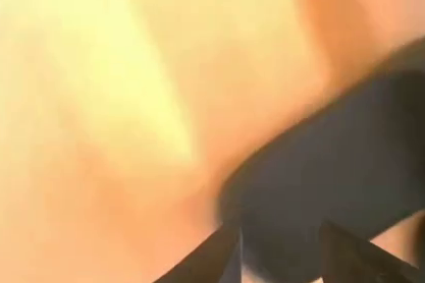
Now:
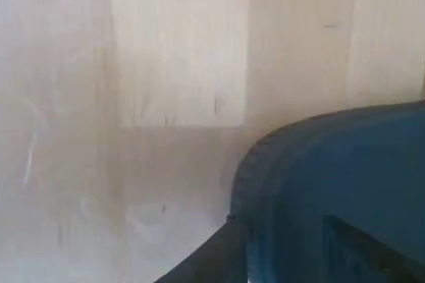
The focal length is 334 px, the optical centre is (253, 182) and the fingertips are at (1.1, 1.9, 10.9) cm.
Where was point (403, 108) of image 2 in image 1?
[319, 115]
